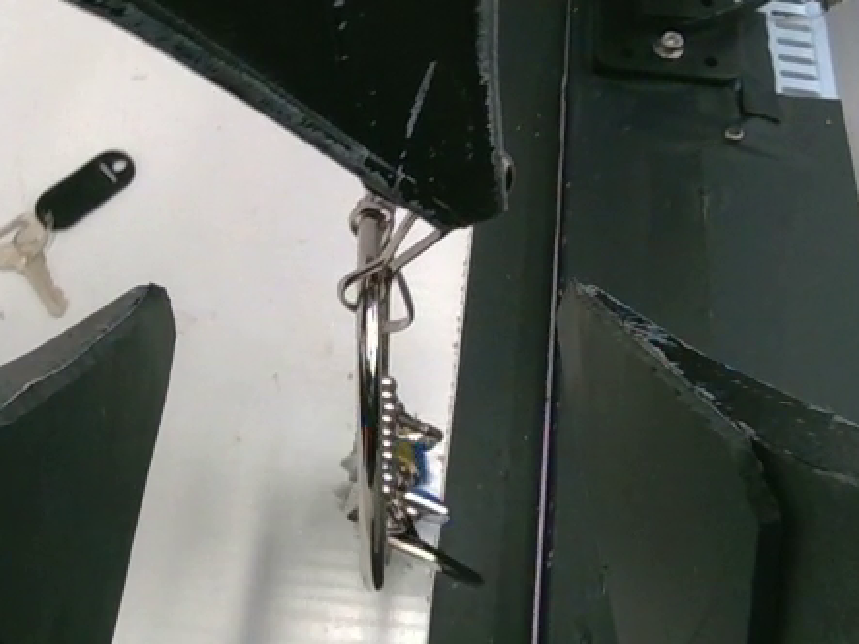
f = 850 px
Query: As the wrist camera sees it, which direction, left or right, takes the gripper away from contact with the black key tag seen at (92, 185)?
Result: right
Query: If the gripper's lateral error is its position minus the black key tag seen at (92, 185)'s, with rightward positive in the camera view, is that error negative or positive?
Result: positive
